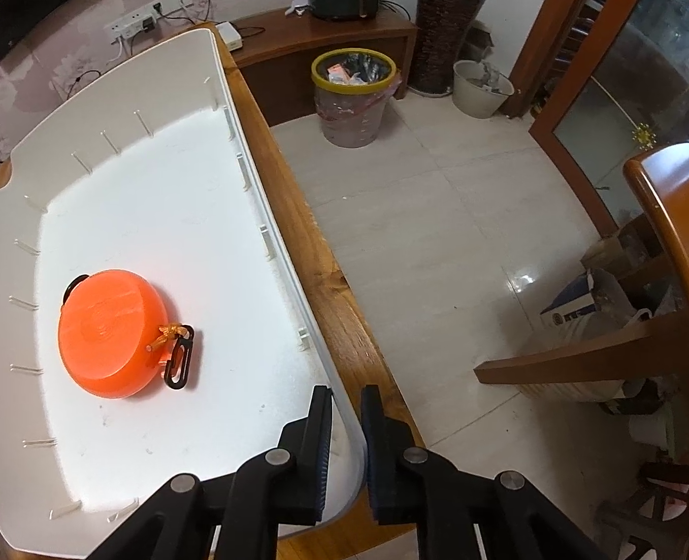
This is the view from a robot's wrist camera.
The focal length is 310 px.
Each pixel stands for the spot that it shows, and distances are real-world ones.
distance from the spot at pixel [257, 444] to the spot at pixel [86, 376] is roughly 0.107 m
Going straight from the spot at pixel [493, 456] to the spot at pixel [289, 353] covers 0.871 m.
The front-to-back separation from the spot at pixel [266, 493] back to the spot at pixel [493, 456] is 0.676 m.
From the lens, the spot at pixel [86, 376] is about 0.121 m away.
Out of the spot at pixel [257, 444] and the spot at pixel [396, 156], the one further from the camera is the spot at pixel [396, 156].
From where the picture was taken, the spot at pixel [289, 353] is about 0.171 m away.
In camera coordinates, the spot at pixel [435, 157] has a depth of 1.066 m.
